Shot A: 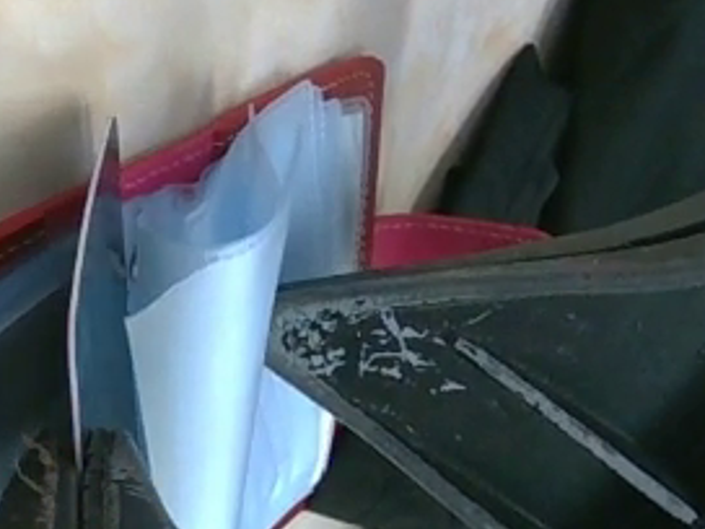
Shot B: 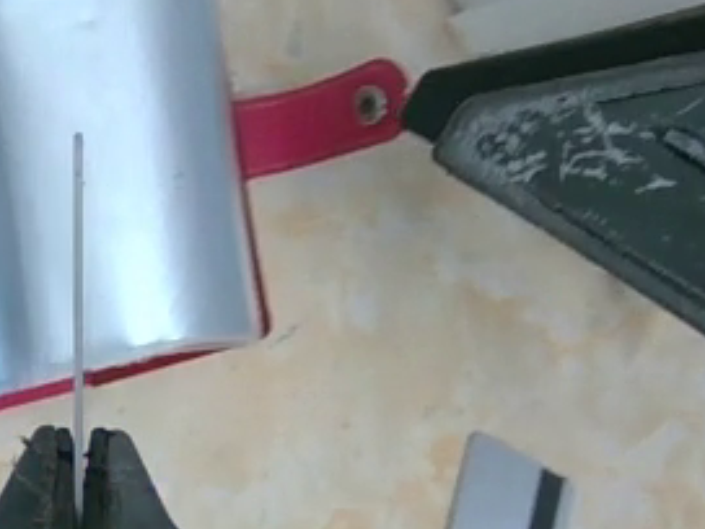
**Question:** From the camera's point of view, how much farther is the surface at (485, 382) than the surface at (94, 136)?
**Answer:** 116 mm

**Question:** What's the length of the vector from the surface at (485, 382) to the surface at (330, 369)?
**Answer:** 67 mm

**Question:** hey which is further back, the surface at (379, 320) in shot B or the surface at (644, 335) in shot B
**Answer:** the surface at (644, 335) in shot B

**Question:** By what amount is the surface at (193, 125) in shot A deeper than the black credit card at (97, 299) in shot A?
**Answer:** 27 mm

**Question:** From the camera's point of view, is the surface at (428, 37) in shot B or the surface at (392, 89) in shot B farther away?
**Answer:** the surface at (428, 37) in shot B

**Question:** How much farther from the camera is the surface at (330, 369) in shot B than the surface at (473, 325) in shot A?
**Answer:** 120 mm

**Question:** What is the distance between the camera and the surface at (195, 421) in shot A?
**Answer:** 176 mm

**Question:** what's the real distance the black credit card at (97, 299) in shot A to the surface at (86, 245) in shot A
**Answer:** 8 mm

